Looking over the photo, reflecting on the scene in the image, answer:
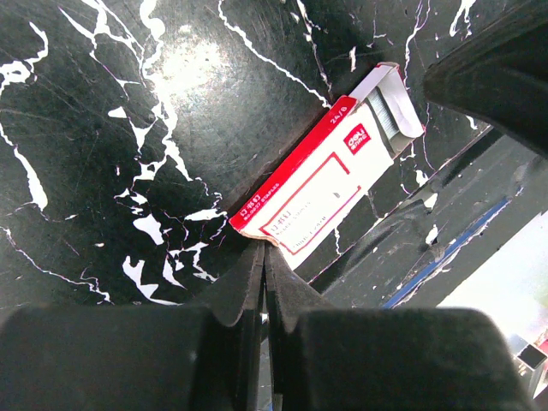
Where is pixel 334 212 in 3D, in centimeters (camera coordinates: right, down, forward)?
(2.9, 0.2, 14.5)

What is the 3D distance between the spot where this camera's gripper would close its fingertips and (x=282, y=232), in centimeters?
1.7

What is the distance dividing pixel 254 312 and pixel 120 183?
6.4 cm

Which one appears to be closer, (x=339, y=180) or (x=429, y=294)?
(x=339, y=180)

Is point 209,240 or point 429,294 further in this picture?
point 429,294

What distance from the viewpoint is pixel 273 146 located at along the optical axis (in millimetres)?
130

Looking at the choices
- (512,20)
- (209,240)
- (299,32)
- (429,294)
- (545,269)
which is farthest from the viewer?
(545,269)

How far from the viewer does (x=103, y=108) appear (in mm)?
97

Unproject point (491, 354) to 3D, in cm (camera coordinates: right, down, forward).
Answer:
(2.1, 1.4, 3.2)

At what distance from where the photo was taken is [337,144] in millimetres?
129

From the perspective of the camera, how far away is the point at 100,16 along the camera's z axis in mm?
87

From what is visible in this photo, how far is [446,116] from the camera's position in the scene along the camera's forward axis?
6.72 inches

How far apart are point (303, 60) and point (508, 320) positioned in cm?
45.2

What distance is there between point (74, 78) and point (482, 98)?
0.13 metres

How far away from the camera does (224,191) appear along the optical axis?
0.425 feet

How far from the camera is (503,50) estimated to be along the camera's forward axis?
0.09 metres

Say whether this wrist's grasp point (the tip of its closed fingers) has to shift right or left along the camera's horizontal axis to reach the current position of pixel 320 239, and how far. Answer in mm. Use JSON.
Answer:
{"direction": "right", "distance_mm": 25}

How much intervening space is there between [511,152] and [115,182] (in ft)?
0.80

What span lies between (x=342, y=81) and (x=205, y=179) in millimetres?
66

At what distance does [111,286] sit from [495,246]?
292 millimetres

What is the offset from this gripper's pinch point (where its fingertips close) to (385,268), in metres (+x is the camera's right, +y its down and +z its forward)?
(0.079, 0.021, 0.069)

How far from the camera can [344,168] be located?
13.6cm

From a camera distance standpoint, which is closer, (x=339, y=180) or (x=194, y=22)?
(x=194, y=22)

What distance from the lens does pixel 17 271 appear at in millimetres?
107

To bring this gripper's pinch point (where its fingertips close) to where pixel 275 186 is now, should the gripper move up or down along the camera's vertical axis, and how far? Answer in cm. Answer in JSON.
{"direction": "up", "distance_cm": 2.7}

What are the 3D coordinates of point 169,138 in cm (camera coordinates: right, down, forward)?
(-3.2, -2.3, 11.0)

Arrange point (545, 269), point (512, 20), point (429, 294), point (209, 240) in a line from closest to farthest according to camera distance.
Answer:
point (512, 20) < point (209, 240) < point (429, 294) < point (545, 269)
